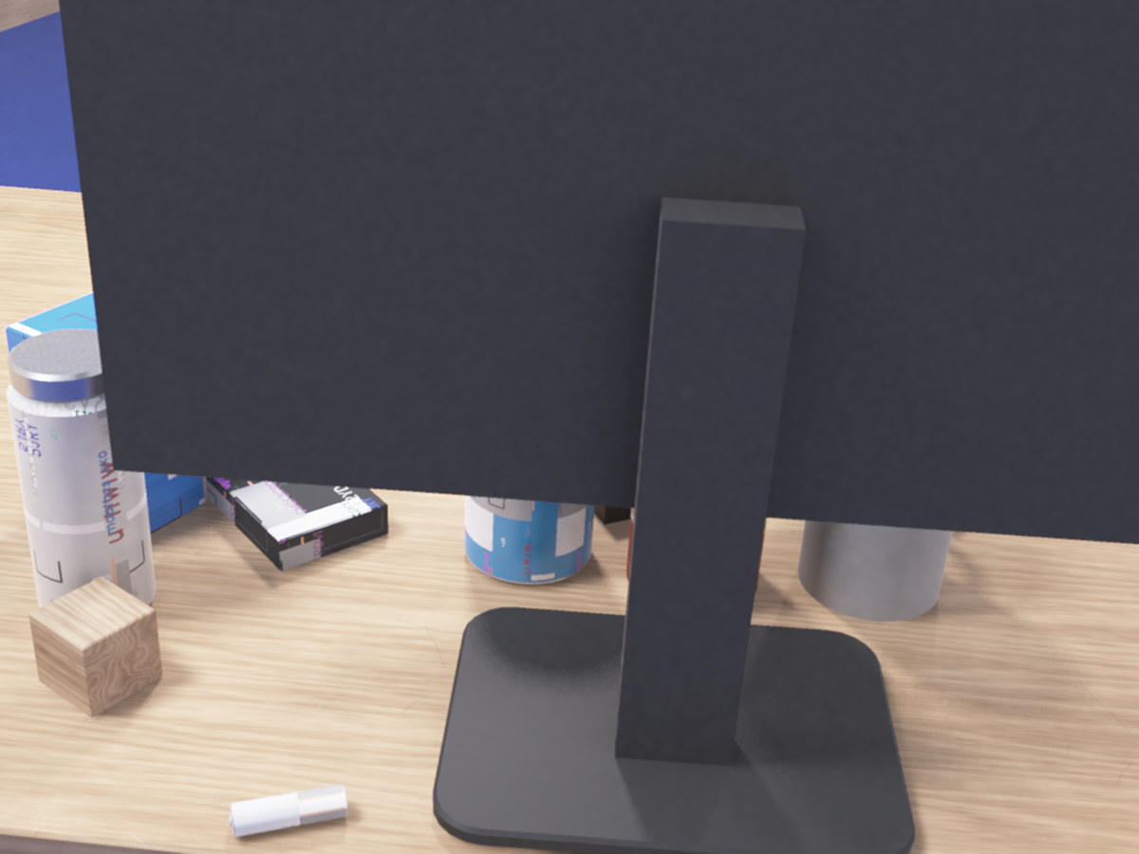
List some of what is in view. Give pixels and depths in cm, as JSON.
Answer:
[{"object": "box", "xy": [299, 517], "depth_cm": 83.6}, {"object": "battery", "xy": [288, 810], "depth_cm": 64.7}]

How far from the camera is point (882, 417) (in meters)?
0.63

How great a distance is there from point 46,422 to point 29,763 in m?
0.16

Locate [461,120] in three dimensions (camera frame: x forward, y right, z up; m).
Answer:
(0.573, -0.042, 0.120)

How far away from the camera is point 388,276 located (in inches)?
23.88

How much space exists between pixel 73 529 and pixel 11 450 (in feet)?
0.73

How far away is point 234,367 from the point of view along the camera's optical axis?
63.1 centimetres

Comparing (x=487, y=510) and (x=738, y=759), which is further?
(x=487, y=510)

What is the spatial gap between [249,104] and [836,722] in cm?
40.3

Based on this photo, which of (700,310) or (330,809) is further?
(330,809)

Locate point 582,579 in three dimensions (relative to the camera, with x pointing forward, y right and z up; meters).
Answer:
(0.835, 0.007, -0.087)

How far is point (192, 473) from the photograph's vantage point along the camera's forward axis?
0.66 m

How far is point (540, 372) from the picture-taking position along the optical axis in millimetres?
624

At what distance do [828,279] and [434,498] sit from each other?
1.225ft

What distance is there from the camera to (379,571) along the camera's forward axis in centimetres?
83.1

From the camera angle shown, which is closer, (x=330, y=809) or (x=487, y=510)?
(x=330, y=809)

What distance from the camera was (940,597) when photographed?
2.749 feet

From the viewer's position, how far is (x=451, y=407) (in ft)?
2.08
